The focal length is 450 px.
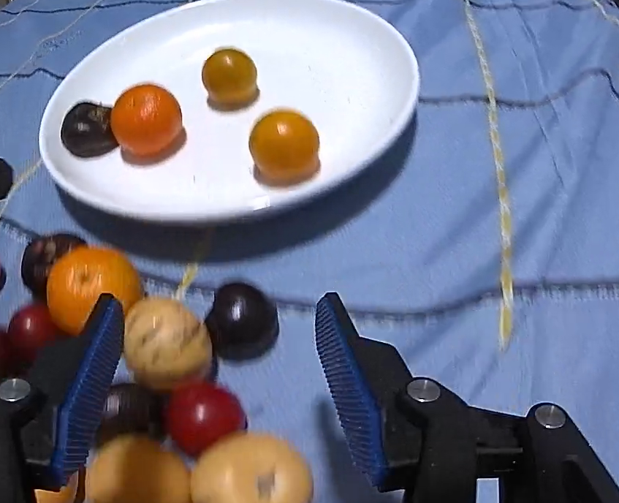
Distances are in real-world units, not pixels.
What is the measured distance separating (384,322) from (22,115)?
347 mm

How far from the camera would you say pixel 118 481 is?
0.133 meters

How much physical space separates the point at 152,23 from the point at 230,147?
6.48 inches

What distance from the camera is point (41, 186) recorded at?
269 millimetres

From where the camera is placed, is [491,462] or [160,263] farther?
[160,263]

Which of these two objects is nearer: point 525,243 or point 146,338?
point 146,338

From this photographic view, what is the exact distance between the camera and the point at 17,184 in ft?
0.890

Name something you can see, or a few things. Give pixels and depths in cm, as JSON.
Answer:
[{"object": "white plate", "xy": [336, 36], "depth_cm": 31.8}]

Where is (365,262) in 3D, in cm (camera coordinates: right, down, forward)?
(2.8, 0.6, 22.2)

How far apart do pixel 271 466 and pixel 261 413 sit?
42 millimetres

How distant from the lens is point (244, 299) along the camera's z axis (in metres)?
0.186

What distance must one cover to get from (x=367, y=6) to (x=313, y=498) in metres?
0.397

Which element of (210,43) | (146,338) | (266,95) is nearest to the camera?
(146,338)

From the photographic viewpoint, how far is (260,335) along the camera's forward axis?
18.7 centimetres

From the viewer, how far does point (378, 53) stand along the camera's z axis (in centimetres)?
29.2

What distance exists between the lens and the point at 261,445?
5.74 inches

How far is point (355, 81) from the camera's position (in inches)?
11.57

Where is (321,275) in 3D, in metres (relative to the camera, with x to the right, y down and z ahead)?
(0.006, 0.012, 0.220)
